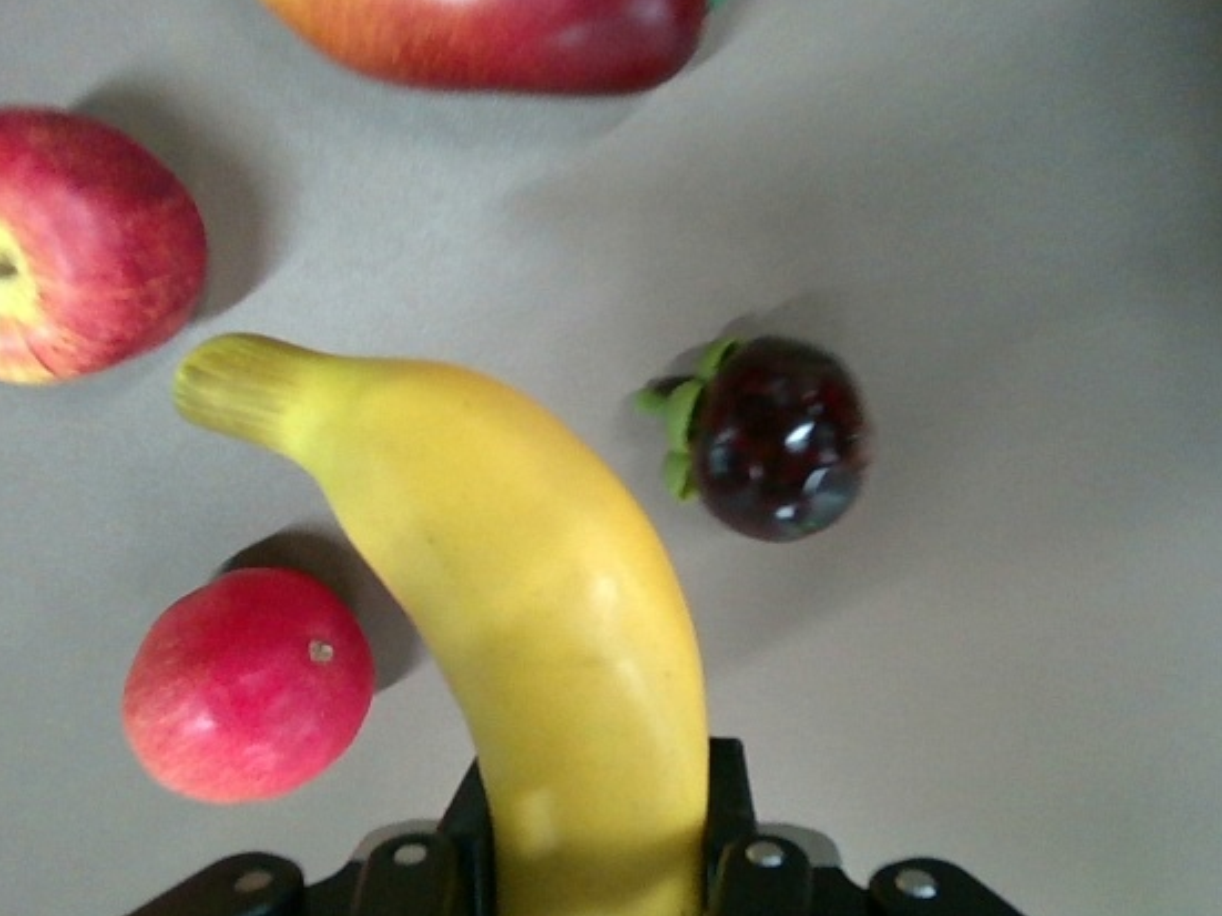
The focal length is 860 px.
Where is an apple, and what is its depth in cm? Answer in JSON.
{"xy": [58, 242], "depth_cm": 20.7}
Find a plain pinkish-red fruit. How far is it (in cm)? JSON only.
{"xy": [247, 684], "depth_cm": 26.5}
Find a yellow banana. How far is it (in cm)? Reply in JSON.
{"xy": [537, 615], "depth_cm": 11.7}
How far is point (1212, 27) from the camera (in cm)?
24.3
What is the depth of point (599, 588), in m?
0.117
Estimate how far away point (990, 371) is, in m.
0.287
